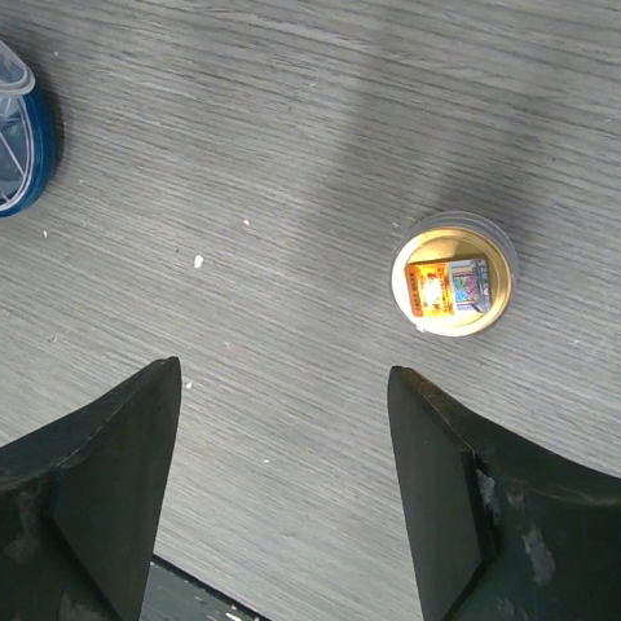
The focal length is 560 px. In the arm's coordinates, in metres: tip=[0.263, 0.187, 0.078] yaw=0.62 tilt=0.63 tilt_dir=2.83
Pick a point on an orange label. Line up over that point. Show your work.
Orange label: at (453, 287)
Where the gripper would land: (354, 294)
Error right in the image ≈ 0.036 m
Error up in the image ≈ 0.013 m
Image right, in the arm's axes = (cos(yaw), sin(yaw)) = (cos(0.62), sin(0.62)) = (0.814, 0.581)
Image up, in the arm's axes = (-sin(yaw), cos(yaw)) = (-0.581, 0.814)
Move = error right × image right + error up × image up = 0.036 × (0.814, 0.581) + 0.013 × (-0.581, 0.814) = (0.022, 0.031) m
Target = tip + move = (0.263, 0.187) + (0.022, 0.031) = (0.285, 0.218) m
Length of the move = √(0.022² + 0.031²) = 0.038 m
Lined up before moving (within 0.02 m)? 0.038 ≥ 0.02, so no
